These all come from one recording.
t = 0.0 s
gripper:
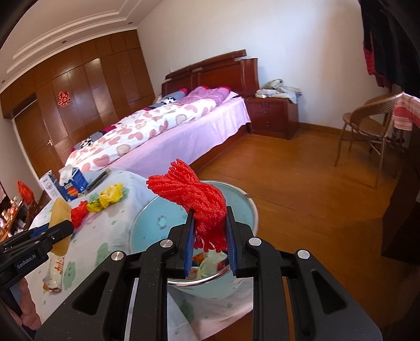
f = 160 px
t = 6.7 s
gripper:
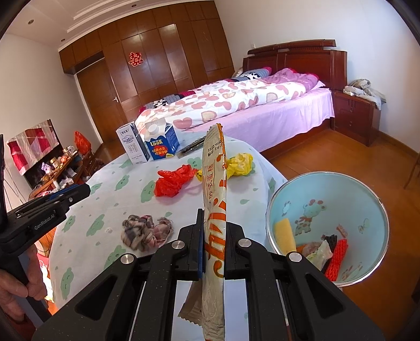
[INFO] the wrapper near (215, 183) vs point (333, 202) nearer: The wrapper near (215, 183)
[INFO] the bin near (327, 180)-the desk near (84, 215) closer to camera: The bin
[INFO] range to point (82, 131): 2.67 meters
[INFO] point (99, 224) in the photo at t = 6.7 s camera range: 0.29 meters
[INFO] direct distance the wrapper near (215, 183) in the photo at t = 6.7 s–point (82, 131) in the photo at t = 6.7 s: 3.83 meters
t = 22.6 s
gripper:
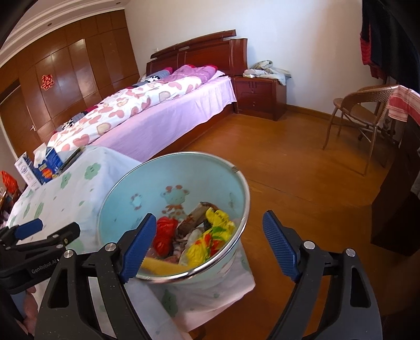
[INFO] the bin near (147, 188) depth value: 0.30 meters
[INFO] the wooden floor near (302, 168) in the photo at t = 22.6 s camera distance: 1.02 meters
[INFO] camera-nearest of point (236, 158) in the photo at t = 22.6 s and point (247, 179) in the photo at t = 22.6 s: Point (247, 179) in the photo at t = 22.6 s
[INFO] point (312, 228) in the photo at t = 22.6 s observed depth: 0.68 meters
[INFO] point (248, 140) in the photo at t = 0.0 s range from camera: 1.83 meters
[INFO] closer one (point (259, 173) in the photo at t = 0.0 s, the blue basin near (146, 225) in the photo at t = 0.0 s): The blue basin near (146, 225) in the photo at t = 0.0 s
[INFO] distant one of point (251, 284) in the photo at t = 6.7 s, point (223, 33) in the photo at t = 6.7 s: Point (223, 33) in the photo at t = 6.7 s
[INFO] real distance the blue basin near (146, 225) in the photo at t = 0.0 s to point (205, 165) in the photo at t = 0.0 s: 1.27 meters
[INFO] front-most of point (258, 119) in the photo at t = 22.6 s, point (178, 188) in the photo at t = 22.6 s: Point (178, 188) in the photo at t = 22.6 s
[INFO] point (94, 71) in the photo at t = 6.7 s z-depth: 2.58 meters
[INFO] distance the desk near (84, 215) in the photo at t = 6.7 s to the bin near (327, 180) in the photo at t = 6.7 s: 0.57 meters
